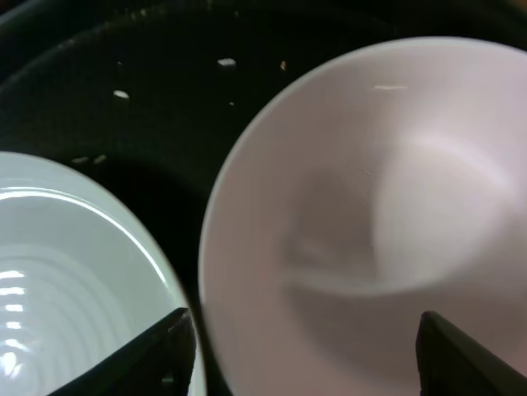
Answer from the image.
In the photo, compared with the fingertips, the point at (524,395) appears lower.
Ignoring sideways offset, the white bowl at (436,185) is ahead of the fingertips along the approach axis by 0.05 metres.
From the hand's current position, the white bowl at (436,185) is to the right.
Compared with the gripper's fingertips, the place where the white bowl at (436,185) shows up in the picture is higher.
